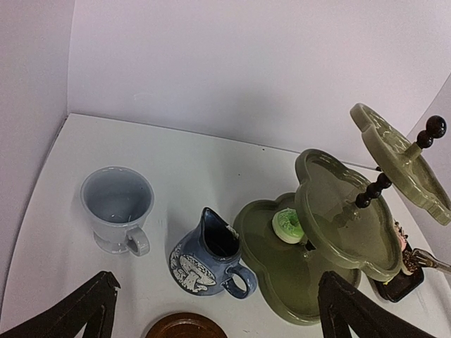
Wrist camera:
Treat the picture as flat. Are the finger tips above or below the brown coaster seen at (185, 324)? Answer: Above
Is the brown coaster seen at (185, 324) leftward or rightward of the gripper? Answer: Left
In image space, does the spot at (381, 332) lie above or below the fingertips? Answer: Below
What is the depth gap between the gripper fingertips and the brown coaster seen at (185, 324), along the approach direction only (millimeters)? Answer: Approx. 80 millimeters
